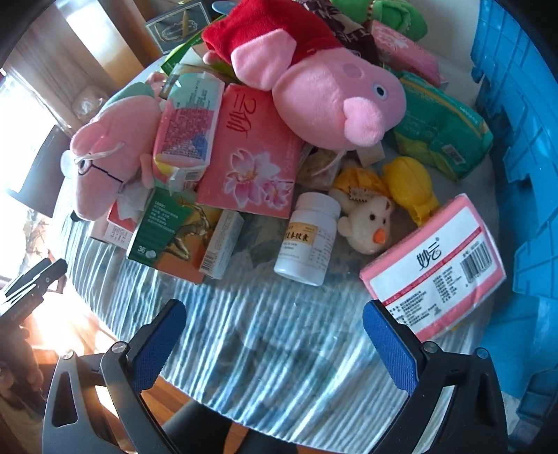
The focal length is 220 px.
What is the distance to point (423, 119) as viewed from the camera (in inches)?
6.83

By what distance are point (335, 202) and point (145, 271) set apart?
0.24 metres

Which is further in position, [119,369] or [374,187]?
[374,187]

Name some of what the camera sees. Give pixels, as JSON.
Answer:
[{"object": "blue plastic crate", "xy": [516, 140]}, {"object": "pink wrapped tissue pack", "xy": [436, 265]}, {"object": "yellow label", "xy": [307, 238]}]

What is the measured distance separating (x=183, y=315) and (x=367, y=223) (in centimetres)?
16.1

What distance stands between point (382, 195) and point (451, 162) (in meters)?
0.12

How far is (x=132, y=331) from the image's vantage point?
21.2 centimetres

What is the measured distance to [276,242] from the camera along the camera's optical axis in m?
0.22

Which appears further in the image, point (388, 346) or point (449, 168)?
point (449, 168)

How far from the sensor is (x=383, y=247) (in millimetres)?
181

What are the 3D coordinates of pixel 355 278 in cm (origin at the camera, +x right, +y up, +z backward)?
(7.5, -3.9, -19.5)

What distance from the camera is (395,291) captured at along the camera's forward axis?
14.1 centimetres

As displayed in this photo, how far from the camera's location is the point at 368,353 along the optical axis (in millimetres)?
165

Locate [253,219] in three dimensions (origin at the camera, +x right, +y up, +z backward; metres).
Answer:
(-0.027, 0.019, -0.234)

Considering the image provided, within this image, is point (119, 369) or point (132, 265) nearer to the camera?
point (119, 369)

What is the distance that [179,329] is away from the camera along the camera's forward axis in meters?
0.10

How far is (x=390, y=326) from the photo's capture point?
82mm

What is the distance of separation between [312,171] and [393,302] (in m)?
0.14
